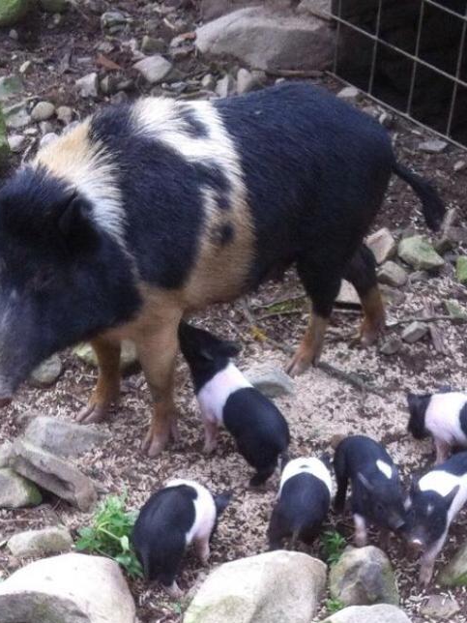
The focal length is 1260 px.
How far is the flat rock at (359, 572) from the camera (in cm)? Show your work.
Endpoints: (328, 580), (396, 580)
Real size ≈ 22.6 cm
Size in pixels = 396 - 328 = 68 px
Distance from the camera = focal length * real size / size in pixels = 1260 * 22.6 / 68 = 418.8 cm
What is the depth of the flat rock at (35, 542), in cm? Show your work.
Endpoints: (7, 550), (71, 536)
Real size ≈ 22.4 cm
Size in pixels = sqrt((71 - 7)^2 + (550 - 536)^2) = 66 px
Distance from the camera = focal length * real size / size in pixels = 1260 * 22.4 / 66 = 427.6 cm
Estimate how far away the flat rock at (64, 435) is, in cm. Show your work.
Endpoints: (26, 426), (102, 444)
Real size ≈ 30.4 cm
Size in pixels = sqrt((102 - 26)^2 + (444 - 426)^2) = 78 px
Distance from the camera = focal length * real size / size in pixels = 1260 * 30.4 / 78 = 491.1 cm
